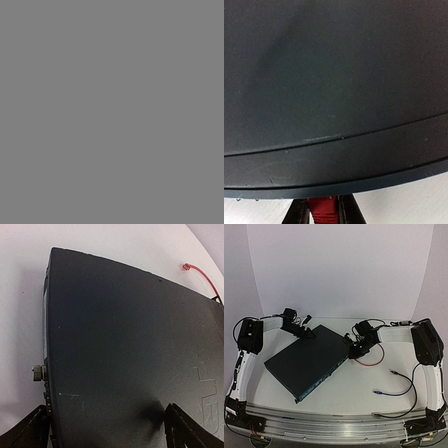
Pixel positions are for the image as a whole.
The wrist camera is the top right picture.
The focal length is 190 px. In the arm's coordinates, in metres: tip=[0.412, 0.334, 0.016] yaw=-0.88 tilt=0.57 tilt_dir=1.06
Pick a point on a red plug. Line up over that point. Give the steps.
Red plug: at (323, 217)
Going straight down, the gripper lands at: (322, 195)
Offset right in the image ~ 0.006 m
Offset up in the image ~ 0.000 m
Image right, in the arm's axes = (cos(yaw), sin(yaw)) = (cos(-0.88), sin(-0.88)) = (0.637, -0.771)
Image up, in the arm's axes = (-sin(yaw), cos(yaw)) = (0.771, 0.637)
Move = offset right * image right + offset up * image up = 0.006 * (0.637, -0.771) + 0.000 * (0.771, 0.637) = (0.004, -0.005) m
New position = tip + move = (0.412, 0.334) + (0.004, -0.005) = (0.416, 0.329) m
Length of the move = sqrt(0.004**2 + (-0.005)**2) = 0.006 m
Lined up before moving (within 0.02 m)? 0.006 < 0.02, so yes
